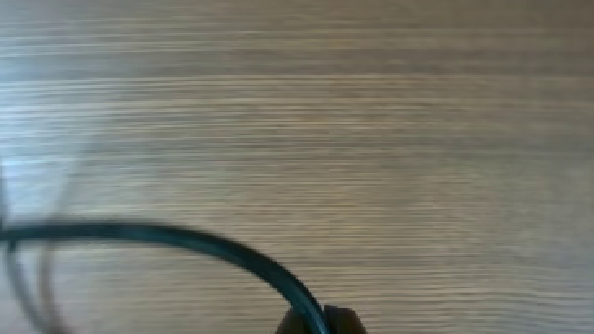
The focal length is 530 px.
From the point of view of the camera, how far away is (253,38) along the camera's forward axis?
0.280 m

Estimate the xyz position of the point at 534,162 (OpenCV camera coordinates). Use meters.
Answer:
(0.126, -0.003, 0.272)

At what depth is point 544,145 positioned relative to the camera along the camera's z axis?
0.272m

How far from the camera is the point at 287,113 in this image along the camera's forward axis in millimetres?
278

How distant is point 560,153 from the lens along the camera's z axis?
0.272 m

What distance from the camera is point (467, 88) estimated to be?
27.5 centimetres

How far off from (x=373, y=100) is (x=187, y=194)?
0.357ft

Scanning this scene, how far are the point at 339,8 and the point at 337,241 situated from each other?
0.123 meters

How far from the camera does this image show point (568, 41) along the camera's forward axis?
0.898 ft

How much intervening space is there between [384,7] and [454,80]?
5.4cm

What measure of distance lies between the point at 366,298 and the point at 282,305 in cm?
4.3

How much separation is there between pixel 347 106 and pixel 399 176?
46mm

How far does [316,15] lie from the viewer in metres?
0.279

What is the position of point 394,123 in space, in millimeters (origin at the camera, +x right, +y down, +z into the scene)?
(52, -23, 276)

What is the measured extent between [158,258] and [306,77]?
4.76 inches

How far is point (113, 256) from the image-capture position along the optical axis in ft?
0.914

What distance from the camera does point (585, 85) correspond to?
273 millimetres

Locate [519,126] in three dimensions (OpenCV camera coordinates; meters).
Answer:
(0.119, -0.022, 0.273)
